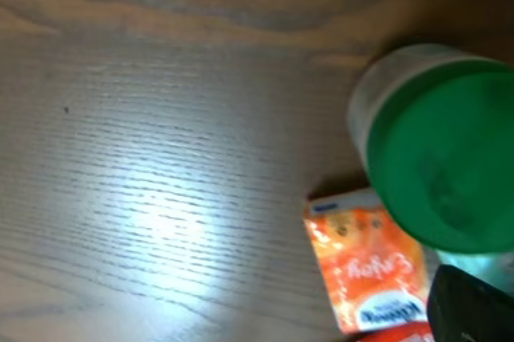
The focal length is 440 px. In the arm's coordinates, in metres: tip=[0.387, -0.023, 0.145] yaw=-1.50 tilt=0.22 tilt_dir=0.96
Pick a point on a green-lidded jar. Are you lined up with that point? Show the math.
Green-lidded jar: pixel (474, 136)
Spot straight below the gripper: (250, 132)
Gap right in the image ≈ 0.078 m
Gap up in the image ≈ 0.025 m
Image right, in the arm's axes = (cos(yaw), sin(yaw)) = (cos(-1.50), sin(-1.50)) = (0.071, -0.997)
Image up, in the arm's axes = (-sin(yaw), cos(yaw)) = (0.997, 0.071)
Move = gap right × image right + gap up × image up = 0.078 × (0.071, -0.997) + 0.025 × (0.997, 0.071) = (0.030, -0.076) m
New position = tip + move = (0.387, -0.023) + (0.030, -0.076) = (0.417, -0.099) m
Length of the move = √(0.030² + (-0.076)²) = 0.082 m
Lined up (within 0.02 m)? 0.082 ≥ 0.02, so no
